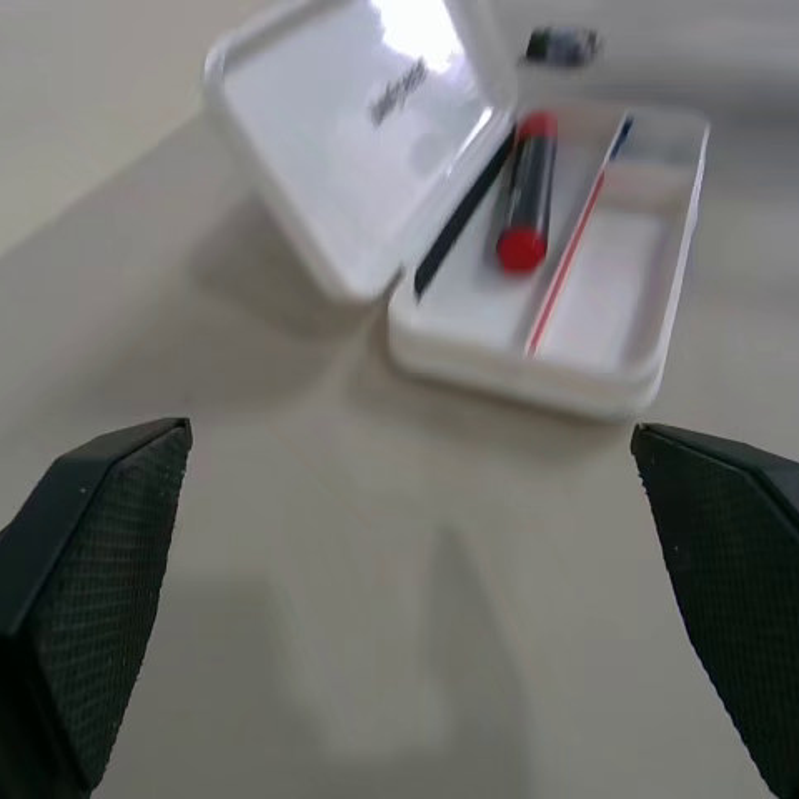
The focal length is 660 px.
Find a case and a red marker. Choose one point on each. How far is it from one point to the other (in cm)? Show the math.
Case: pixel (368, 112), depth ≈ 22.9 cm
Red marker: pixel (525, 237), depth ≈ 22.9 cm
Gap in the image plane ≈ 7.0 cm
Depth gap = 22.9 − 22.9 = 0.0 cm
Total distance = √(gap in the image plane² + depth gap²) = √(7.0² + 0.0²) = 7.0 cm
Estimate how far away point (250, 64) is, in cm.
18.4
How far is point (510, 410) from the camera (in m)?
0.200
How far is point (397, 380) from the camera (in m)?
0.212
